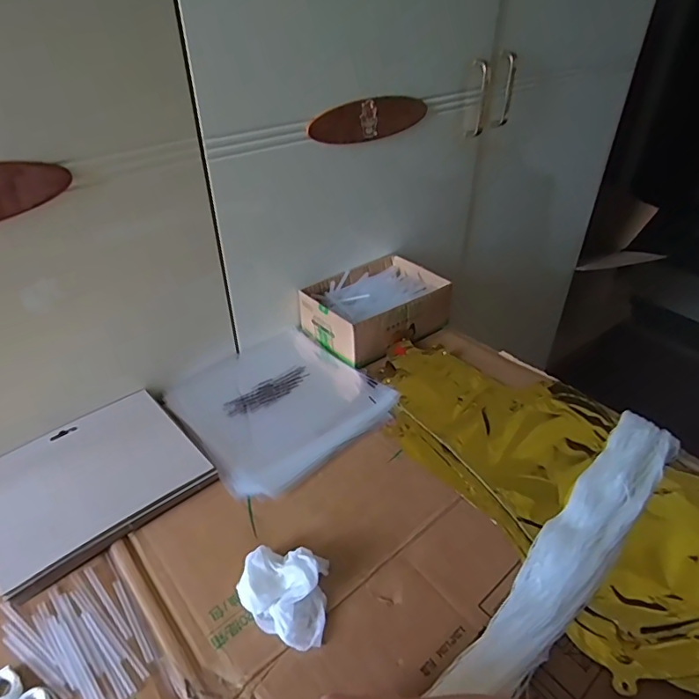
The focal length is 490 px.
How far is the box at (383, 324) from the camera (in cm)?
71.6
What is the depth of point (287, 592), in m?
0.383
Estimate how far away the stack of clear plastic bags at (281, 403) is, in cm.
60.5
